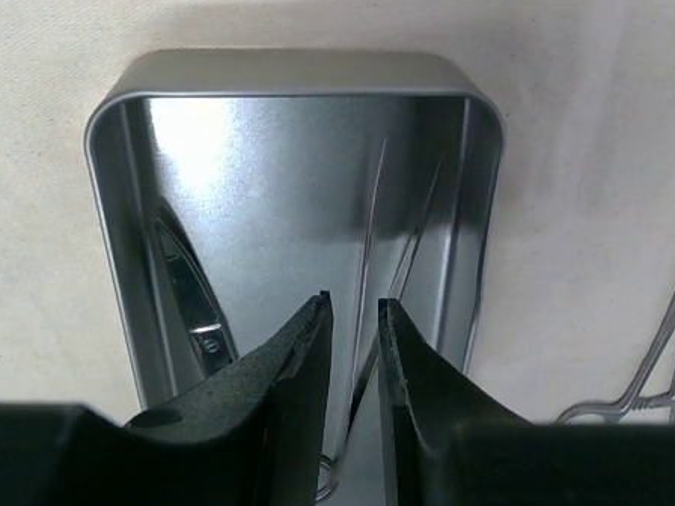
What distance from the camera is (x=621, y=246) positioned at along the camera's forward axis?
0.585 feet

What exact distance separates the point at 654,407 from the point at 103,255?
0.204 meters

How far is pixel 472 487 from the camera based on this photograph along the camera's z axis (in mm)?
31

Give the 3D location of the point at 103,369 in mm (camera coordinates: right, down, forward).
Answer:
(-73, 36, 190)

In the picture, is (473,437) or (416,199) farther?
(416,199)

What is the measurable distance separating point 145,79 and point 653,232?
5.93 inches

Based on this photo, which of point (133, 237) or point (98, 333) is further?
point (98, 333)

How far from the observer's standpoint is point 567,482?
0.031 m

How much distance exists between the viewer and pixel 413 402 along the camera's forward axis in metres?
0.082

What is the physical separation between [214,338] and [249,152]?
6.3 centimetres

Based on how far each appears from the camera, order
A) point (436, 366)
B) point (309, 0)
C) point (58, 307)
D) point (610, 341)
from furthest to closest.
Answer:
point (610, 341) > point (58, 307) > point (309, 0) > point (436, 366)

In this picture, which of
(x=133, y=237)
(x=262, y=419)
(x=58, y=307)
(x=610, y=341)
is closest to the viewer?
(x=262, y=419)

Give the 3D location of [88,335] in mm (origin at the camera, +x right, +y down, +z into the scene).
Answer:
(-74, 25, 182)

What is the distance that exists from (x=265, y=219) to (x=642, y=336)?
0.451 feet

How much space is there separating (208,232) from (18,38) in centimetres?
6.4

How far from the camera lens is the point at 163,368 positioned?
0.618ft

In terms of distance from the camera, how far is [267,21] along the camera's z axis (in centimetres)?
13.5

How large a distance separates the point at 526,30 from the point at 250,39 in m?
0.067

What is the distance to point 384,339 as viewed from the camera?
11.3 centimetres

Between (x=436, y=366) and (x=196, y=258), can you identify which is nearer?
(x=436, y=366)

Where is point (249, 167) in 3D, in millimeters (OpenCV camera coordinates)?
(-23, -22, 156)

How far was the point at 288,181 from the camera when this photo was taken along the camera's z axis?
15.9cm

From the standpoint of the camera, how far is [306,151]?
15.4 cm
